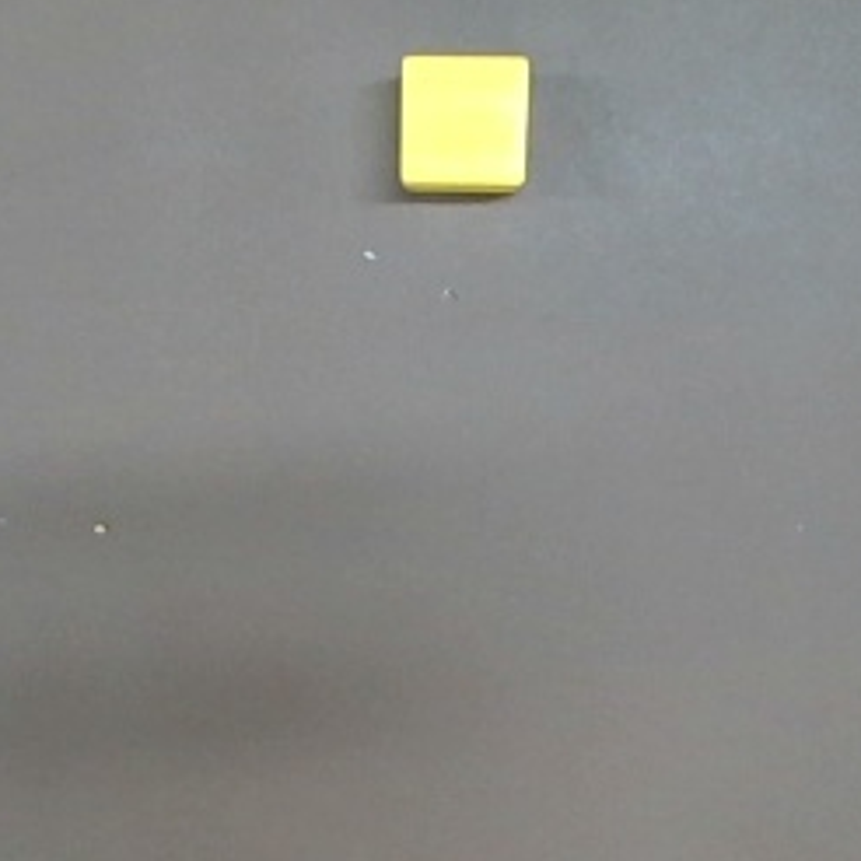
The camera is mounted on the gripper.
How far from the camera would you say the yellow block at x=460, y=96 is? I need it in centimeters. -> 52.8 centimeters from the camera.
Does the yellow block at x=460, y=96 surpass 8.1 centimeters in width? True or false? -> False.
